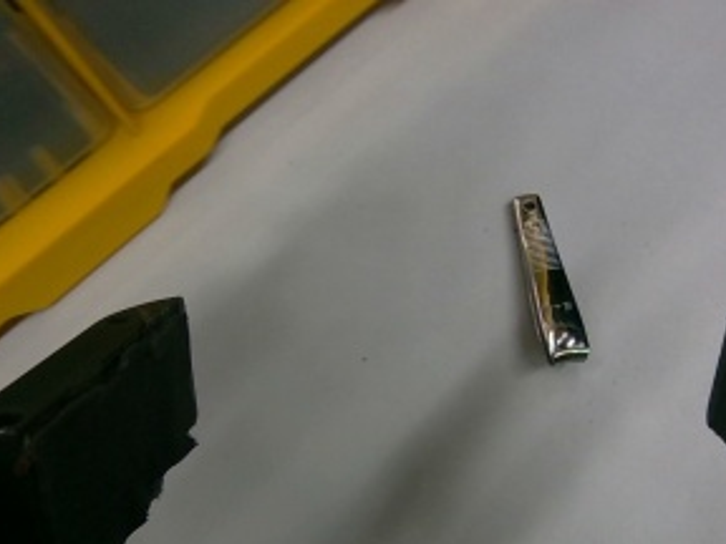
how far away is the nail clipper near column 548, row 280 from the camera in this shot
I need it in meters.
0.16
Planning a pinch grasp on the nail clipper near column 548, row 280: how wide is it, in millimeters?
12
